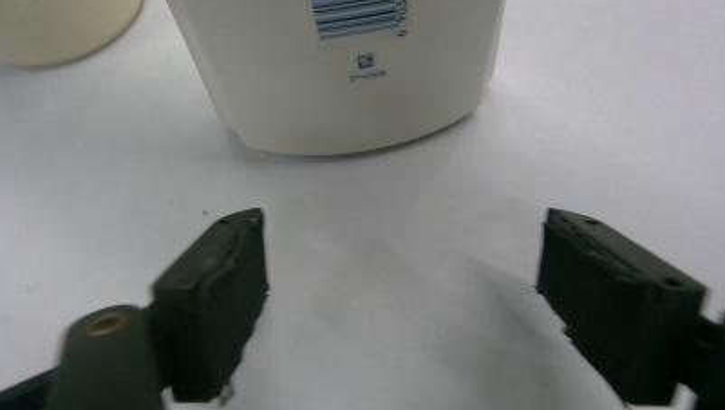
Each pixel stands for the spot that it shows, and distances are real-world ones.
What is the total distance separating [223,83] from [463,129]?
0.09 m

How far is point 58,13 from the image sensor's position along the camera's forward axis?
0.16 meters

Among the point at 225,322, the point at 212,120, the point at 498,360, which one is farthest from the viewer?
the point at 212,120

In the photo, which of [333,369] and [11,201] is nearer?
[333,369]

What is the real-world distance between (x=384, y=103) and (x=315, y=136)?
25mm

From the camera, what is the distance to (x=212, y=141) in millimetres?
152

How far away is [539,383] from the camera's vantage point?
10.4 centimetres

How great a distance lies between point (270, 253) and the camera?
0.13m

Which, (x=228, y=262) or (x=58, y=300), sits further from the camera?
(x=58, y=300)

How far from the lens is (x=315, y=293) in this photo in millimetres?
120

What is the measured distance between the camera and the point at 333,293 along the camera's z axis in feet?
0.39

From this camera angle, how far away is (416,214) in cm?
13.1

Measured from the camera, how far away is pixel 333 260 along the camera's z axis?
0.410 ft

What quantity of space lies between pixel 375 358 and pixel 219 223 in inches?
2.26

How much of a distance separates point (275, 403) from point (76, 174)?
0.379 feet

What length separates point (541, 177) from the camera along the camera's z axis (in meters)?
0.13

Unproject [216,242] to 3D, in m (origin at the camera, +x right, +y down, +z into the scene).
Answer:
(-0.029, 0.008, 0.078)

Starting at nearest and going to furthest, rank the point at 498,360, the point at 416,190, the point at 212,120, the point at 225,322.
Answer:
the point at 225,322
the point at 498,360
the point at 416,190
the point at 212,120

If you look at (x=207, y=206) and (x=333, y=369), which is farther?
(x=207, y=206)

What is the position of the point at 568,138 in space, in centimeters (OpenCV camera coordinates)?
(7.4, -2.4, 14.1)

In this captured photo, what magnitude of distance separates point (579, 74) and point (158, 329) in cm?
16.7

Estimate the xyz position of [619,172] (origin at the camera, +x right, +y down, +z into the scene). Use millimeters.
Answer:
(88, -11, 132)

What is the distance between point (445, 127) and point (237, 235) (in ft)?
0.31
